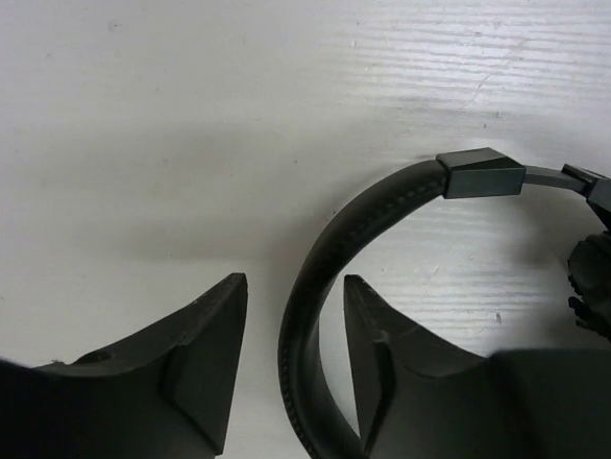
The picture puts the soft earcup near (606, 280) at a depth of 15.3 cm.
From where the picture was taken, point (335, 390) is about 20.5 cm away.
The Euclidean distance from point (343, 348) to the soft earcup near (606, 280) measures 11.5 cm.
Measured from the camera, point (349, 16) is 16.0 cm away.
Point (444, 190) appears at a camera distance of 13.9 cm.
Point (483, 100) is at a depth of 16.6 cm.
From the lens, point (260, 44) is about 16.5 cm away.
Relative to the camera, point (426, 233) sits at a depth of 18.1 cm.
